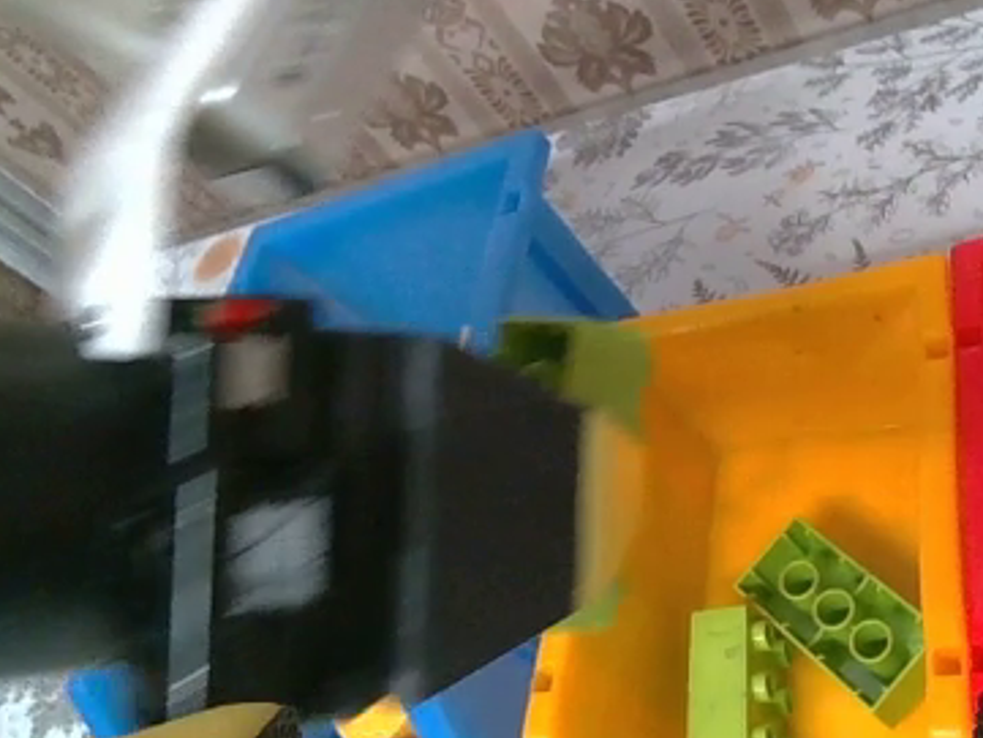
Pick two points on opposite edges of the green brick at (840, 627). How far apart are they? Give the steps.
True span ≈ 3.0 cm
Endpoints: (814, 658), (878, 584)
Span in the image = sqrt((878 - 814)^2 + (658 - 584)^2) = 98 px
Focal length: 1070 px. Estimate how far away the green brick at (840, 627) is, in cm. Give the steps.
Depth = focal length * true span / span in the image = 1070 * 3.0 / 98 = 32.8 cm
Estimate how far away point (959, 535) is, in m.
0.262
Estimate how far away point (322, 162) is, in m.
0.172
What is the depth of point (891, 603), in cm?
32.2
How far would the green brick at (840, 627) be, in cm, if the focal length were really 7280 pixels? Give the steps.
Depth = focal length * true span / span in the image = 7280 * 3.0 / 98 = 222.9 cm
